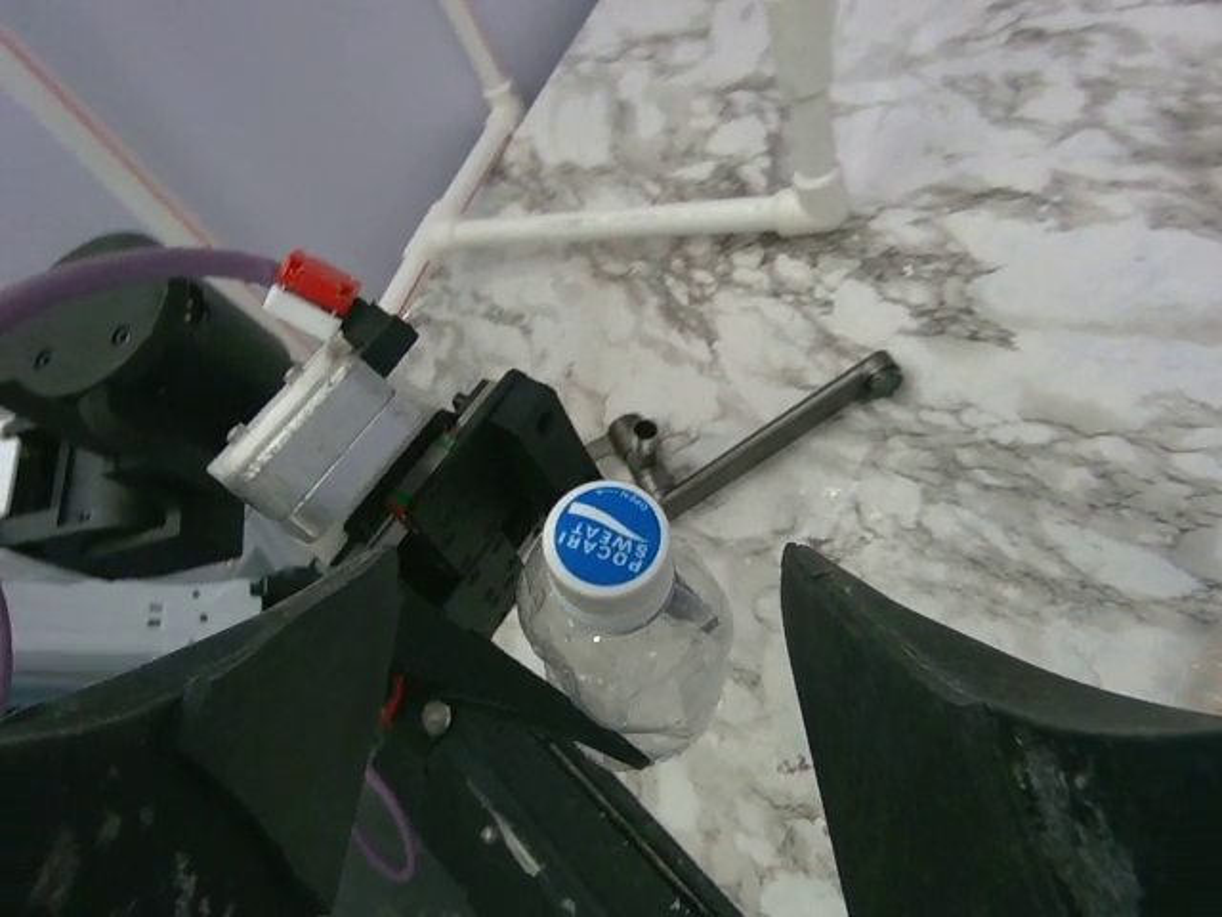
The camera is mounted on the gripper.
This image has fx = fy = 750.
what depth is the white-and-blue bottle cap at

About 16.9cm.

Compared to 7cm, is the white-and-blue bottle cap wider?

No

